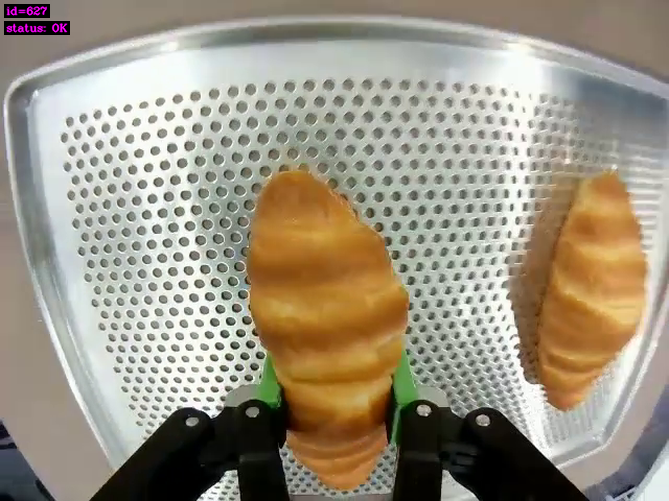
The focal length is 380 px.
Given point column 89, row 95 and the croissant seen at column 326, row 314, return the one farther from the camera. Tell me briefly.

Point column 89, row 95 is further away.

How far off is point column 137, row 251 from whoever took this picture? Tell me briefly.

Around 16.1 centimetres.

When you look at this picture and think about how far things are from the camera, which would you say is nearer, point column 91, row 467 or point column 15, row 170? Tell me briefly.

Point column 15, row 170, by the look of it.

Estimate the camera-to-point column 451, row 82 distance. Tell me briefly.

Estimated at 15.0 centimetres.

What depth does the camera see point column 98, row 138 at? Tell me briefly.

It's 14.2 centimetres away.

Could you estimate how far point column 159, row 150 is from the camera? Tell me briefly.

14.9 centimetres from the camera.

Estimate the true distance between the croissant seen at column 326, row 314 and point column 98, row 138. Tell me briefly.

Roughly 13.0 centimetres in a straight line.

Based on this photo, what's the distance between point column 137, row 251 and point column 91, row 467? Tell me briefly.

I get 18.8 centimetres.

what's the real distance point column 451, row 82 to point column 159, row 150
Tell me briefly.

Roughly 13.2 centimetres in a straight line.

